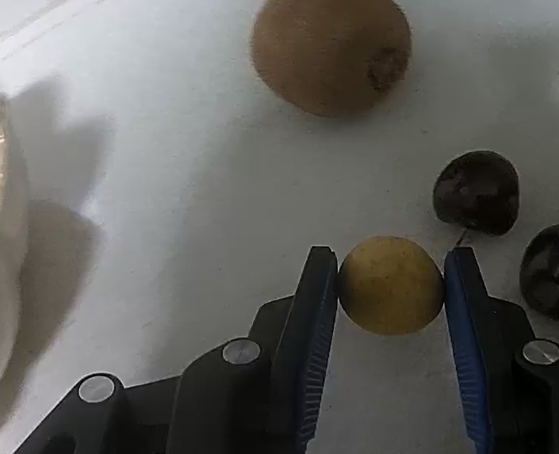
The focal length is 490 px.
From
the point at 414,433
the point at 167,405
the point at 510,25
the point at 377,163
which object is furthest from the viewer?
the point at 510,25

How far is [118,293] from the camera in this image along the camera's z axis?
0.551ft

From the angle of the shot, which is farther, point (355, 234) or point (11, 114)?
point (11, 114)

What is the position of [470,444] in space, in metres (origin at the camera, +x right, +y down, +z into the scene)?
(0.050, 0.064, 0.122)

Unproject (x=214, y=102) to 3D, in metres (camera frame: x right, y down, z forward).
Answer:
(-0.030, -0.054, 0.211)

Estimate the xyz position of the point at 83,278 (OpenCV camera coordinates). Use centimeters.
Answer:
(-7.4, 2.1, 17.3)

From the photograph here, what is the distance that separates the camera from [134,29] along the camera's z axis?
0.254 meters

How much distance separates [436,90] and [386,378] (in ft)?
0.403

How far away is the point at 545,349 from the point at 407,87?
0.150 m

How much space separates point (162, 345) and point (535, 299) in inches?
4.63

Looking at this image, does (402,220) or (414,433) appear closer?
(414,433)

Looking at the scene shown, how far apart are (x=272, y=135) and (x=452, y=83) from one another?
0.266 ft

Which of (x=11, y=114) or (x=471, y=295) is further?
(x=11, y=114)

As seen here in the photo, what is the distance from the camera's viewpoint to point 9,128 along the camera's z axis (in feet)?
0.436

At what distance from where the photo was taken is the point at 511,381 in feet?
0.232

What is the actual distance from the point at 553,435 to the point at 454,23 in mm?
213

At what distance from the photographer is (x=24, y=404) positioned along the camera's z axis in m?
0.150

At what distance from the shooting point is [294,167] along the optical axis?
0.184 metres

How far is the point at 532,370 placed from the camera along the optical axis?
0.068 meters

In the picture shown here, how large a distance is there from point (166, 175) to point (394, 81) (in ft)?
0.317

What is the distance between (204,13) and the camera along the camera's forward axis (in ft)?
0.821

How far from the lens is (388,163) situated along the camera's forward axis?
177mm

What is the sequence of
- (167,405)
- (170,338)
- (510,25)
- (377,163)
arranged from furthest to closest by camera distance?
(510,25) → (377,163) → (170,338) → (167,405)
